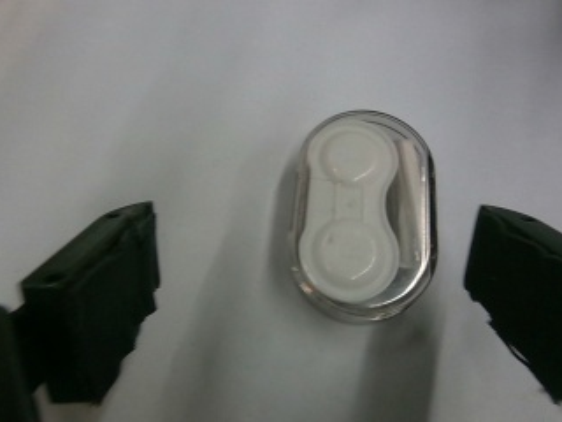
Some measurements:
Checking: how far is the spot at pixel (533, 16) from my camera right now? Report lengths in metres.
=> 0.161 meters.
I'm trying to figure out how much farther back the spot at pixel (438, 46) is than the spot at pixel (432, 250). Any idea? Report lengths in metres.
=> 0.043 meters.
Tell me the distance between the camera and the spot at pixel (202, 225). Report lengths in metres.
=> 0.126 meters.
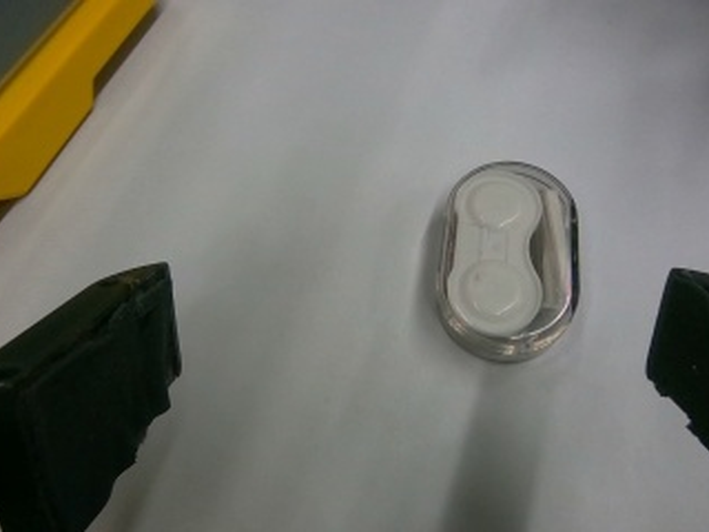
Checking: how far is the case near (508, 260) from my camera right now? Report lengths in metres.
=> 0.142 meters.
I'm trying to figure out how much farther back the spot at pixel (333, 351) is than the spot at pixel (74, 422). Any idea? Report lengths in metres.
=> 0.089 meters.
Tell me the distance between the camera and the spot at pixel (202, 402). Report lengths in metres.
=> 0.149 meters.
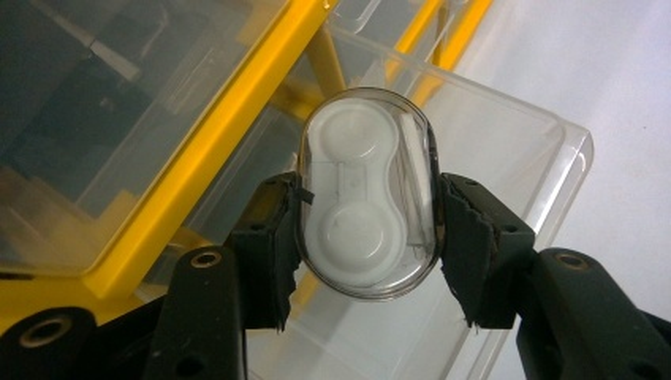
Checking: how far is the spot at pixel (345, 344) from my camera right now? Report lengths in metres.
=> 0.279 meters.
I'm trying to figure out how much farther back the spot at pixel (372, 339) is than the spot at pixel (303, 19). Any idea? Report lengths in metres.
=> 0.161 meters.
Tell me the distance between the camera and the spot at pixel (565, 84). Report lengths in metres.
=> 0.310 meters.
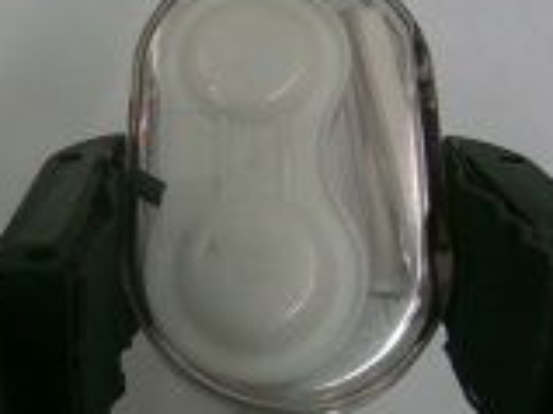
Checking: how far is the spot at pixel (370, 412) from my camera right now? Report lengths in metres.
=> 0.165 meters.
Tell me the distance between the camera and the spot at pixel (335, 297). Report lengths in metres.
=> 0.078 meters.
